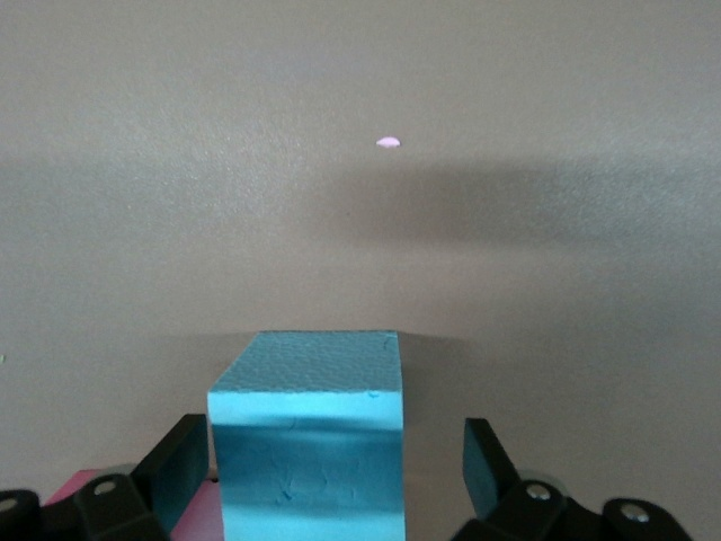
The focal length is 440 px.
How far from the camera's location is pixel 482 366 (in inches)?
7.31

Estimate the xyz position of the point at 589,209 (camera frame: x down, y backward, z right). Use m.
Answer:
(-0.026, -0.171, 0.089)

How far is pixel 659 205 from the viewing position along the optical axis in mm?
170

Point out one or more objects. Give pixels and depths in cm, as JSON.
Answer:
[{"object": "light blue block", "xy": [306, 441], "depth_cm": 13.2}]

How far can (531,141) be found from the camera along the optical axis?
0.168m

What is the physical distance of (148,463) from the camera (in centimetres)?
11.7

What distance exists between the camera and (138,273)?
186mm

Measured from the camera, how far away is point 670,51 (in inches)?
6.27

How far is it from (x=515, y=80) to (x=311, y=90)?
3.06 inches

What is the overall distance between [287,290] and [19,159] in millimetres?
123

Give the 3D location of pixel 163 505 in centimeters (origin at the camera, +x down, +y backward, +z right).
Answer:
(6.3, -11.8, -5.5)

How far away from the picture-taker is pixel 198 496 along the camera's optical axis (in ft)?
0.633

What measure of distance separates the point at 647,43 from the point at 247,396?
187 mm

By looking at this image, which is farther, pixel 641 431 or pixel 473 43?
pixel 641 431

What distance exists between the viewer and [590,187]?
0.170m

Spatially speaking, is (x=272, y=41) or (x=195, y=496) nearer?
(x=272, y=41)

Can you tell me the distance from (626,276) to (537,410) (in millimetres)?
67

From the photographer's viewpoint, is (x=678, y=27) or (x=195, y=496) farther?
(x=195, y=496)
